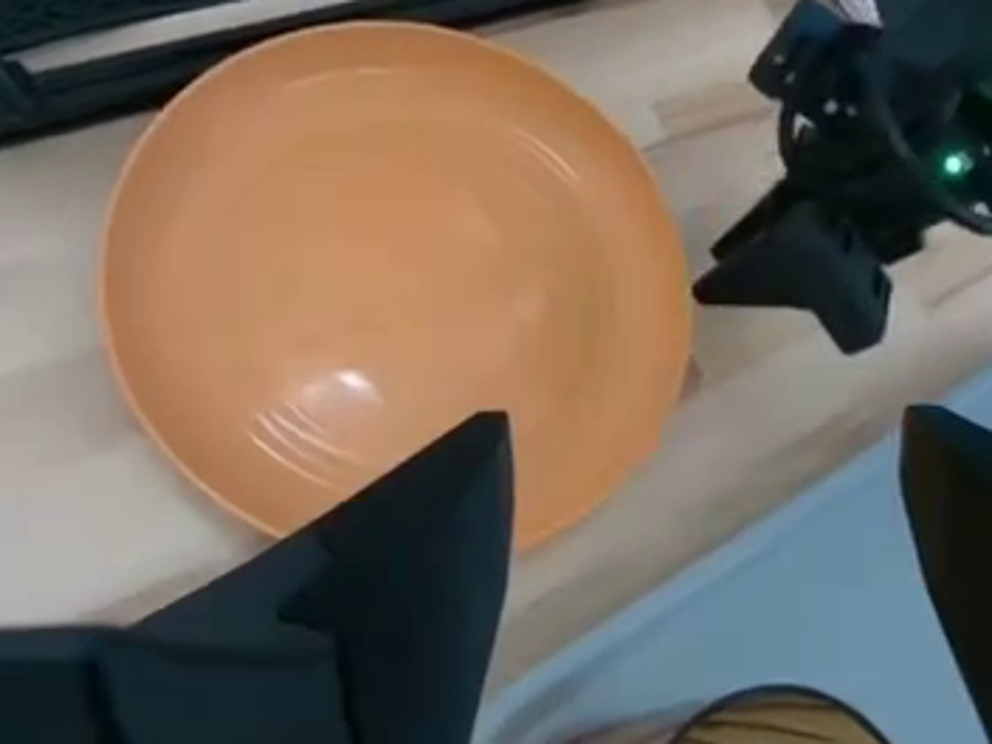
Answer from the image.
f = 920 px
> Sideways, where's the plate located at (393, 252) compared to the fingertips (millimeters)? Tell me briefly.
119 mm left, more or less.
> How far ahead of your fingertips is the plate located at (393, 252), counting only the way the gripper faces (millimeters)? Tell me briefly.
310 mm.
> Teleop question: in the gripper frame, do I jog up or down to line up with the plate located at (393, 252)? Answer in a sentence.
The gripper should go down.
